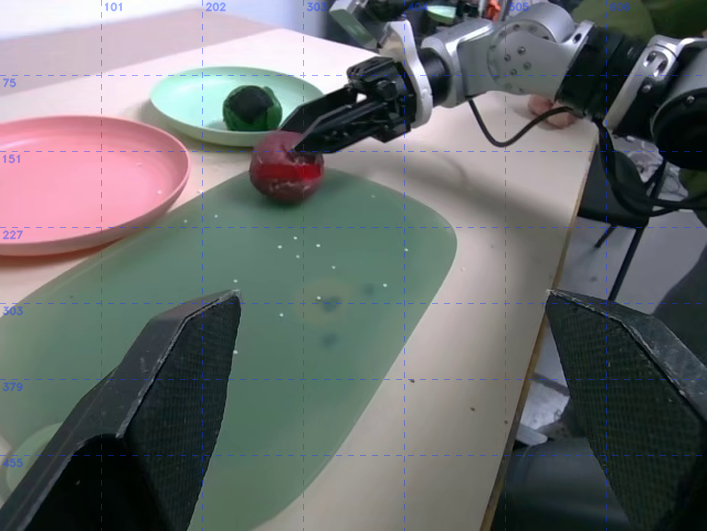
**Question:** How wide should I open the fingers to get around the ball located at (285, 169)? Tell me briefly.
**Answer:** Best guess: 2 inches.

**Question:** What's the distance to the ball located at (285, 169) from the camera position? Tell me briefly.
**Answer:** 13 inches.

